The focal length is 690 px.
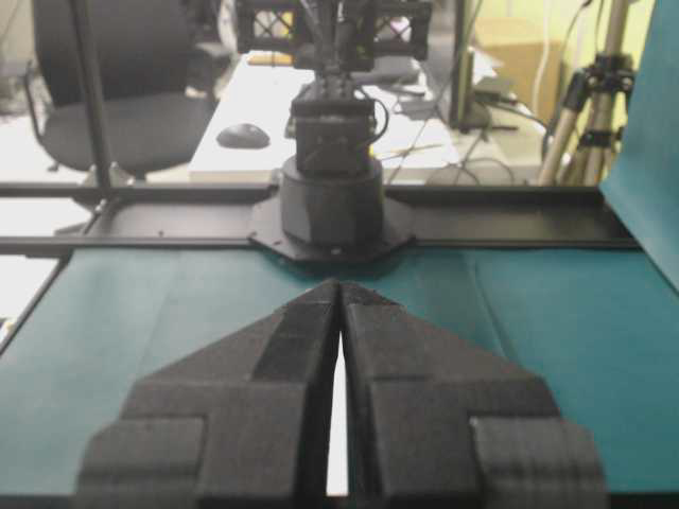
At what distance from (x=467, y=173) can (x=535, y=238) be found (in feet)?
1.361

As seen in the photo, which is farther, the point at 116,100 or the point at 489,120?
the point at 116,100

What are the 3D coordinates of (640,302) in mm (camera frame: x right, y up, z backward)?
(254, -32, -575)

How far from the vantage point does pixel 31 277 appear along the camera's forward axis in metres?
0.667

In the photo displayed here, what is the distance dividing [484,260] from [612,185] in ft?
0.639

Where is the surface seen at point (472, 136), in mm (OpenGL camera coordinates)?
(246, 230, -1234)

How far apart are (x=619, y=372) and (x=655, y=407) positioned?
0.128 ft

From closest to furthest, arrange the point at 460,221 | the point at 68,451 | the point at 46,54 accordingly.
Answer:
the point at 68,451 → the point at 460,221 → the point at 46,54

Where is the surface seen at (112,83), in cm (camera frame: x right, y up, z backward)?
(-56.3, 46.0, -174.7)

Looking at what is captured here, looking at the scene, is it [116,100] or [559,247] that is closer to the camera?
[559,247]

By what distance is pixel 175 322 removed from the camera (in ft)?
1.798

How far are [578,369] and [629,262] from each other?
186 mm

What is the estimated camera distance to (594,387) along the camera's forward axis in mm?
478

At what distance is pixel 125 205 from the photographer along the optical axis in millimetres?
752

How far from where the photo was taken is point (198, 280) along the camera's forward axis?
602mm

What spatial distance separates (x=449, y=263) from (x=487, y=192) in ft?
0.540

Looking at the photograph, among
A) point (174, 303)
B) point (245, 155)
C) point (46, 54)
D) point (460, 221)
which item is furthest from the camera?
point (46, 54)

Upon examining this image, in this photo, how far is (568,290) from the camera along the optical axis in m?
0.591

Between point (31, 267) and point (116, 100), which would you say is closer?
point (31, 267)

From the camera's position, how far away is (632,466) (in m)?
0.416

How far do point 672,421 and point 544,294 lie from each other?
16.0 cm

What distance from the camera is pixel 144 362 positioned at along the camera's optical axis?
505 millimetres

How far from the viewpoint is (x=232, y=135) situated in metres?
1.149
